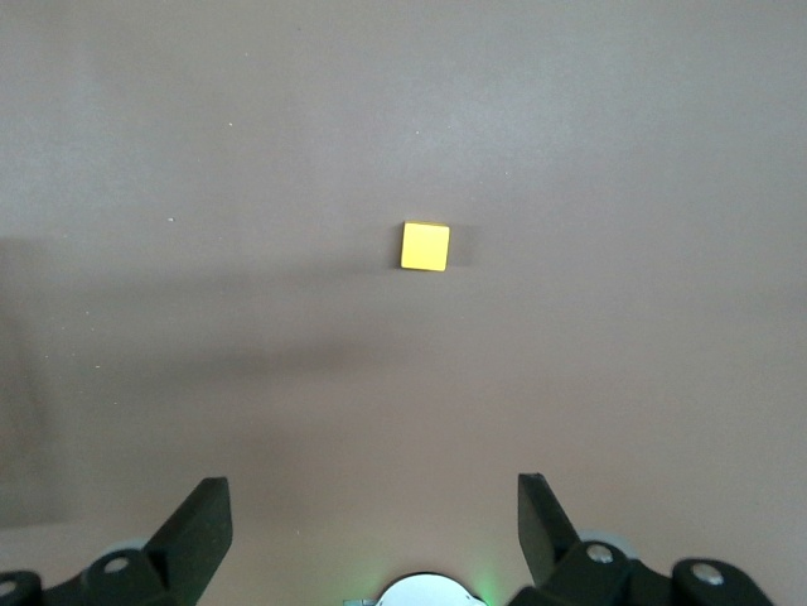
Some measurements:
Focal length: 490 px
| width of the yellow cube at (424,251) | 52 millimeters |
